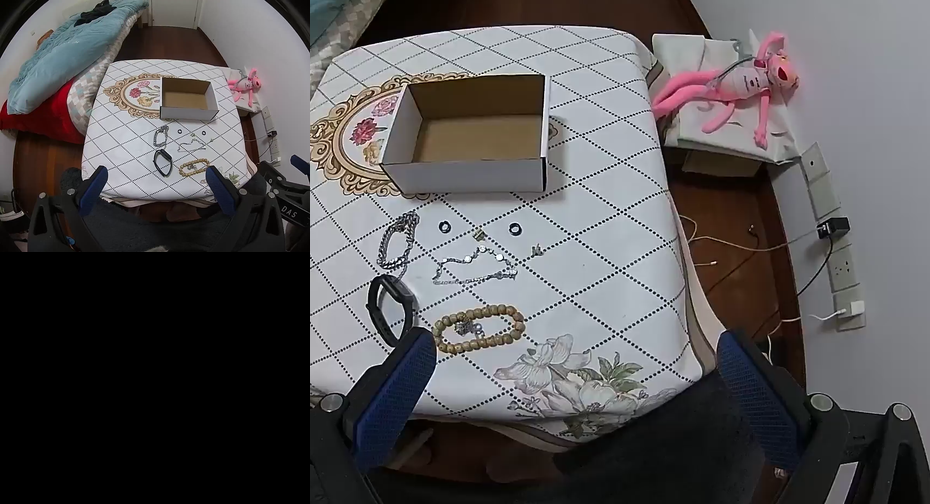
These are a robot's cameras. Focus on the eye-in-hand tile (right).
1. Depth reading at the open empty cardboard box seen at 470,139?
0.370m
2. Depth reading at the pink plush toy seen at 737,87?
0.771m
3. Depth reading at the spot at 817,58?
0.605m
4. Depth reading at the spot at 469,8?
1.039m
